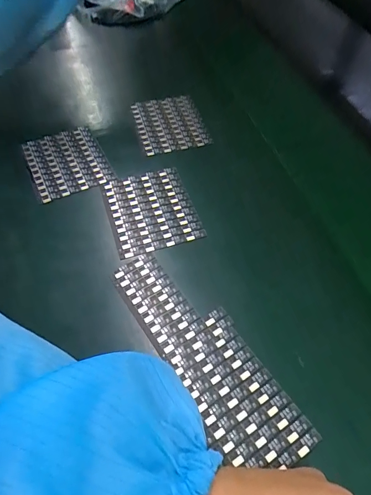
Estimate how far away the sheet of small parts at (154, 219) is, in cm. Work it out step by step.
Edge pixels: (110, 221), (190, 199)
True span: about 8.4 cm
Apparent span = sqrt((190 - 110)^2 + (221 - 199)^2) = 83 px
Focal length: about 370 px
Depth = focal length * true span / apparent span = 370 * 8.4 / 83 = 37.4 cm
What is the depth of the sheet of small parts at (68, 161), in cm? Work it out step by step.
Edge pixels: (30, 177), (103, 152)
True span: about 8.7 cm
Apparent span = sqrt((103 - 30)^2 + (177 - 152)^2) = 77 px
Depth = focal length * true span / apparent span = 370 * 8.7 / 77 = 41.8 cm
